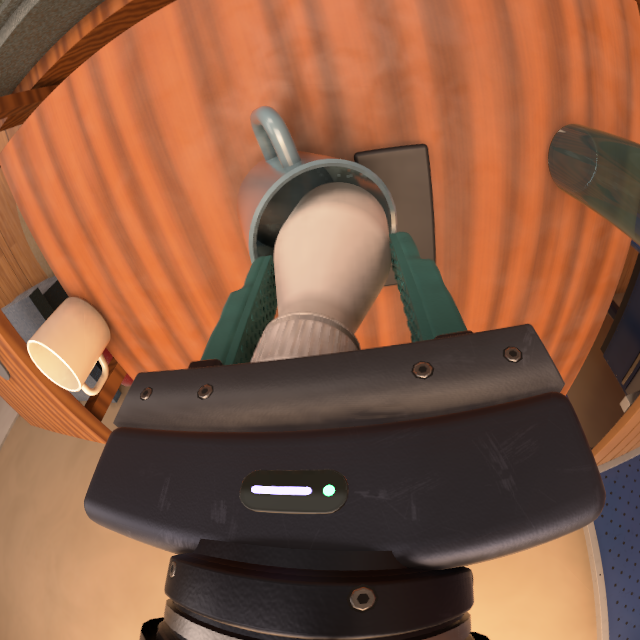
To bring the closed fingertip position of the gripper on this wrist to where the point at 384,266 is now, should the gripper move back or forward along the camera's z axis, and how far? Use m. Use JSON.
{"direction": "back", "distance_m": 0.018}

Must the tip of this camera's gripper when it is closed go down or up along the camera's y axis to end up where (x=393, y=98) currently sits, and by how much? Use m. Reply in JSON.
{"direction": "up", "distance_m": 0.136}

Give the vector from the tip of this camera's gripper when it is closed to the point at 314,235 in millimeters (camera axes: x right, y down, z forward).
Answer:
(-9, -4, -31)

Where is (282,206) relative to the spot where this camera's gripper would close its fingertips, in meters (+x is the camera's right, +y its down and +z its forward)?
(-0.036, -0.058, 0.071)

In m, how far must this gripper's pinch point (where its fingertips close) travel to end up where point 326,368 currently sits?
0.094

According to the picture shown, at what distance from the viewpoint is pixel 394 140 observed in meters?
0.200

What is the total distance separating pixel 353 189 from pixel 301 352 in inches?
4.42

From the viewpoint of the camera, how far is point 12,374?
48.4 centimetres

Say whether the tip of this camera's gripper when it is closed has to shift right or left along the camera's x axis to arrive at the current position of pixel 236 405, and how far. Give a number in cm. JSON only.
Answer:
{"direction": "left", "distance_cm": 2.5}

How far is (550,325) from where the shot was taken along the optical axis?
306 mm

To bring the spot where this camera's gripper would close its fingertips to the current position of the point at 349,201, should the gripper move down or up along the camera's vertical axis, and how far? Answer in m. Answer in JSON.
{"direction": "up", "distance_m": 0.026}

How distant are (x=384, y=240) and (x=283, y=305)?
0.195 feet

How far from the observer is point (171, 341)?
36.6 centimetres

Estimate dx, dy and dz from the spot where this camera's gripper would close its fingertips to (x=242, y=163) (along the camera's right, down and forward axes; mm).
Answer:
(-71, -99, 70)

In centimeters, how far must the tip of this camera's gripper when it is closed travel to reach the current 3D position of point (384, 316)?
18.0

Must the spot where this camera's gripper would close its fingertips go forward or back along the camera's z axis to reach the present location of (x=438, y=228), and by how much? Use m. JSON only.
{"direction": "forward", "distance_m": 0.096}

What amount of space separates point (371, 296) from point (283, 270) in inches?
1.45

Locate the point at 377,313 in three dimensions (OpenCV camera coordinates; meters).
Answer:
(0.061, -0.007, 0.314)

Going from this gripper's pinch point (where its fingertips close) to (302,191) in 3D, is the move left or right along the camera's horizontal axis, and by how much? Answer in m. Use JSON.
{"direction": "left", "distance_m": 0.020}

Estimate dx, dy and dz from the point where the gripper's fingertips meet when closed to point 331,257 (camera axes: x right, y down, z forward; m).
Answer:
(-0.002, 0.007, -0.039)
